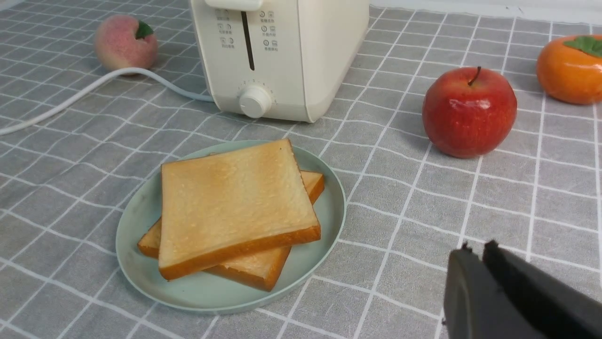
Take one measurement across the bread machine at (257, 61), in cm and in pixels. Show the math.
Actual size ≈ 16.9 cm
Edges: (201, 61), (352, 61)
Size in the image = 352 − 201 = 151 px
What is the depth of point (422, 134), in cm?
44.2
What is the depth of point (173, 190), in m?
0.349
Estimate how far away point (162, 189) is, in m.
0.351
